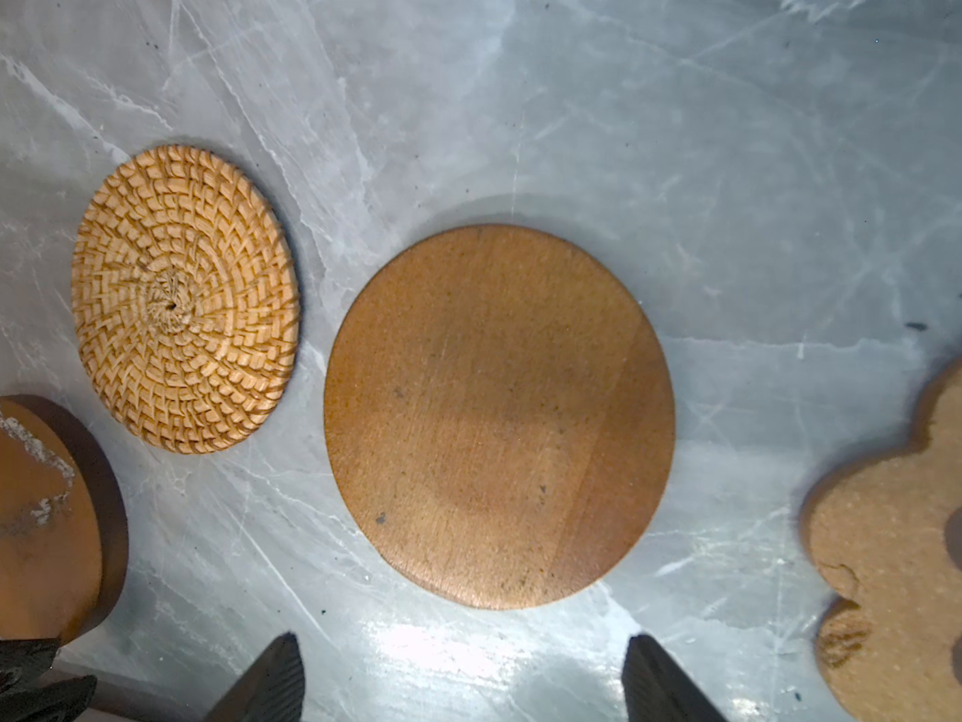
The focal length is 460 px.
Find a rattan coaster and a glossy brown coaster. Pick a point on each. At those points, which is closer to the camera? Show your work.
Rattan coaster: at (183, 271), depth ≈ 17.1 cm
Glossy brown coaster: at (501, 431), depth ≈ 13.9 cm
Compare the depths: 13.9 < 17.1
Answer: glossy brown coaster
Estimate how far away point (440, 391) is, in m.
0.14
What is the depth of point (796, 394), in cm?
12.5
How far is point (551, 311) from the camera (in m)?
0.13
